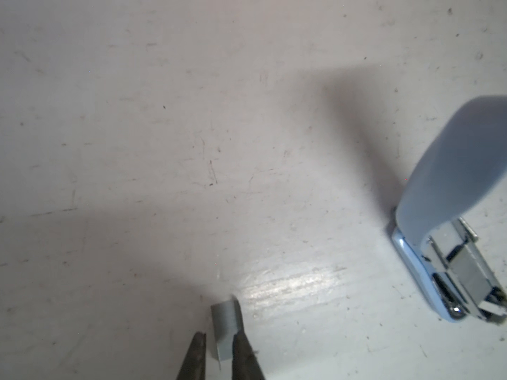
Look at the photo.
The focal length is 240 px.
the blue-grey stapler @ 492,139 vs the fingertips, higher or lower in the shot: Higher.
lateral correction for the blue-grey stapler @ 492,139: Right: 6.4 cm.
